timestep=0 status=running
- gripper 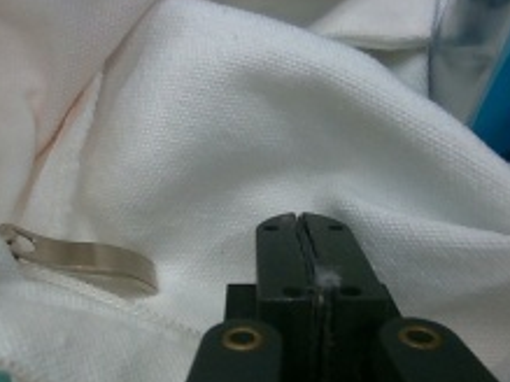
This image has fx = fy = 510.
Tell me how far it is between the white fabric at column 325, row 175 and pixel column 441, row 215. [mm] 27 millimeters
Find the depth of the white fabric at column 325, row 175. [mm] 114 millimeters
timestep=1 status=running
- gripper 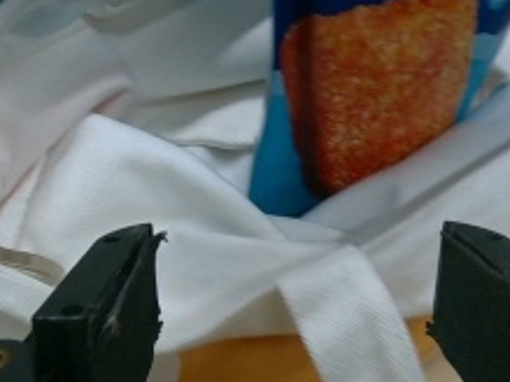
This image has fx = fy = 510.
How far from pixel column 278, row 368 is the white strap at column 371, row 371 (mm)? 78 millimeters
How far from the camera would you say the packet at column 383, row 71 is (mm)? 161 millimeters
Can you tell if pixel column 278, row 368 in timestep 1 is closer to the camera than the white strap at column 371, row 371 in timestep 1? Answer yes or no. no
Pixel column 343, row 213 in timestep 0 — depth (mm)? 107 millimeters
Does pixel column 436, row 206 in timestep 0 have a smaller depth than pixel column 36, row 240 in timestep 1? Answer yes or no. yes
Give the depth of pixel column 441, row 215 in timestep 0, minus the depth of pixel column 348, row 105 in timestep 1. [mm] -66 millimeters
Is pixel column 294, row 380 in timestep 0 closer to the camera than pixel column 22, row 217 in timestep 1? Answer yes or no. yes
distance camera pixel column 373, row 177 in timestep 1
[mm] 186 millimeters
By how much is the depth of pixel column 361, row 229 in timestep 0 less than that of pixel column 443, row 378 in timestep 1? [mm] 76 millimeters
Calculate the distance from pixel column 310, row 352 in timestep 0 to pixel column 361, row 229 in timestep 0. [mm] 32 millimeters
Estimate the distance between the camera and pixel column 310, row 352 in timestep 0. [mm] 77 millimeters
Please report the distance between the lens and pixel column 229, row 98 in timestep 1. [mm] 245 millimeters
